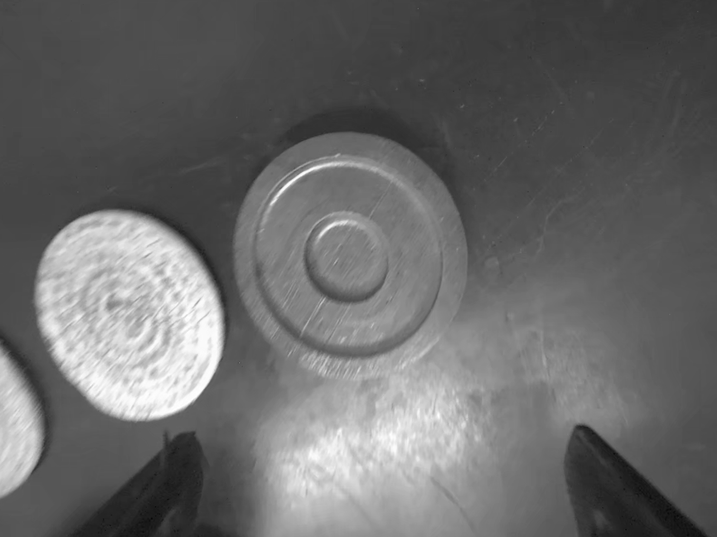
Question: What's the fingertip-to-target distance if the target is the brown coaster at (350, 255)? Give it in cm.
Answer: 10.5

